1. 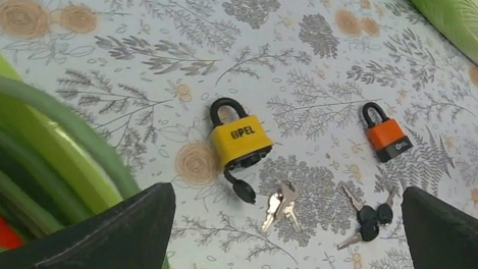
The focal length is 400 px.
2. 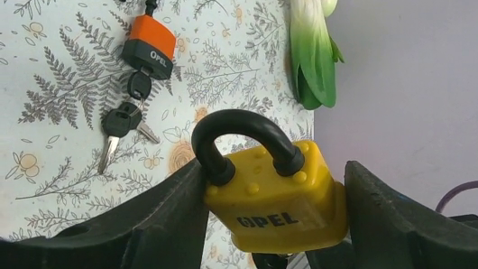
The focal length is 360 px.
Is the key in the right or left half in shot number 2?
Left.

